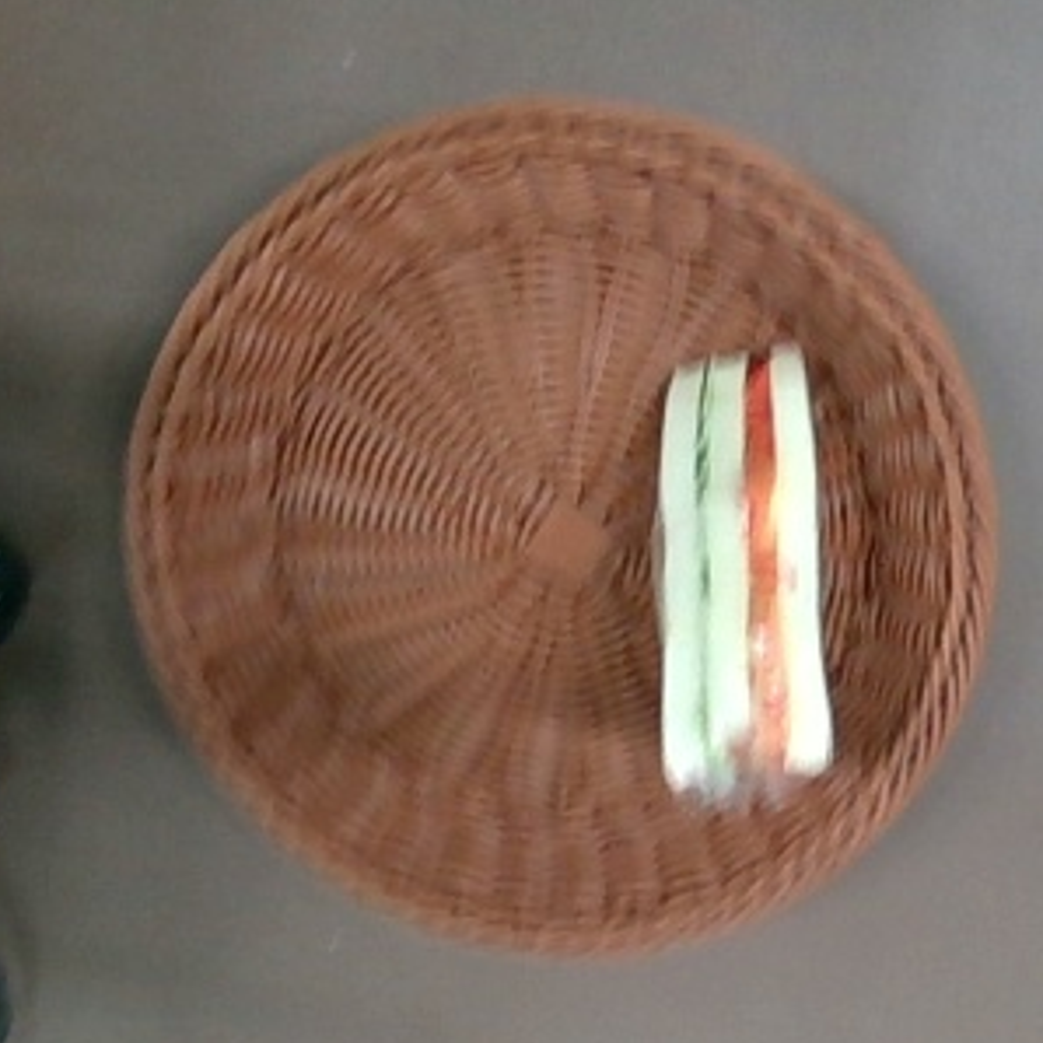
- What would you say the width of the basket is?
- 28.9 cm
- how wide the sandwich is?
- The sandwich: about 4.9 cm.
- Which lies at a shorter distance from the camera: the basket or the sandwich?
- The sandwich, it seems.
